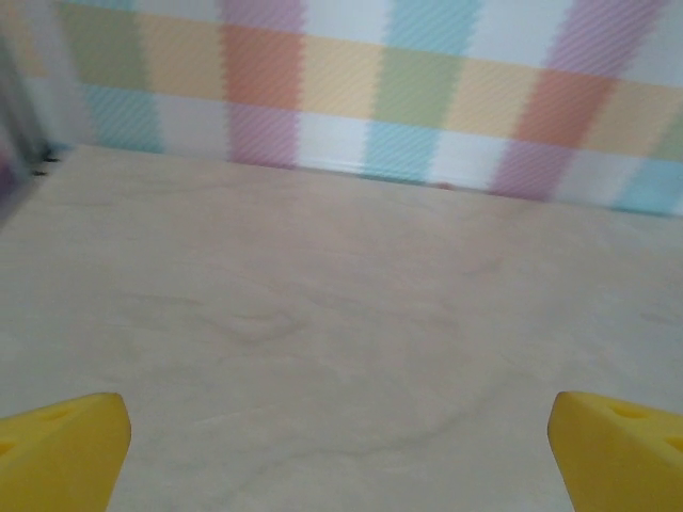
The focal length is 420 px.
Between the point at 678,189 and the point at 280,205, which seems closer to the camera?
the point at 280,205

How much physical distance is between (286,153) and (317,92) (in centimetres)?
9.2

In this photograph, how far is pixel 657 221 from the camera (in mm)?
568

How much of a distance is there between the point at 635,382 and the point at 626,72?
33.0cm

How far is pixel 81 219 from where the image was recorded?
0.450 m

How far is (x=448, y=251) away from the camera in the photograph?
48.0cm

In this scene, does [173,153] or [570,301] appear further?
[173,153]

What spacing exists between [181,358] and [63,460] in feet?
0.958

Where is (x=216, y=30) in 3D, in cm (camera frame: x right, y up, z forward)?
(-12.8, 24.4, 44.7)

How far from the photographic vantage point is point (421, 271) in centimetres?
45.3

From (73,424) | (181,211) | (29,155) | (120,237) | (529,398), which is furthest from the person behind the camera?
(29,155)

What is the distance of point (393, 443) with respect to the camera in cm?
32.5

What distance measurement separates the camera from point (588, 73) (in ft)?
1.502

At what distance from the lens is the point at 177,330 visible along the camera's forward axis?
1.217 feet

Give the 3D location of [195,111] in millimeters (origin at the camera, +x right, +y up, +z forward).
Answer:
(-171, 179, 512)

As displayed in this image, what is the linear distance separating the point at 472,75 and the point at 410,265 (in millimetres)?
224

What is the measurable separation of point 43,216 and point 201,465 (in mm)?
329

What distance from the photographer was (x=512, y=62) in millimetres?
454

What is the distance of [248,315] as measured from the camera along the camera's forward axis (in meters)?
0.390

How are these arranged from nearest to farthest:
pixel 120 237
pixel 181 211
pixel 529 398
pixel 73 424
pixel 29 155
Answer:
pixel 73 424, pixel 529 398, pixel 120 237, pixel 181 211, pixel 29 155

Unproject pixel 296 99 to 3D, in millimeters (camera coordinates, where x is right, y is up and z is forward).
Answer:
(-47, 187, 496)

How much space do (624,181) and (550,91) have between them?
0.598 feet

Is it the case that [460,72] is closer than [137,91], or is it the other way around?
[460,72]
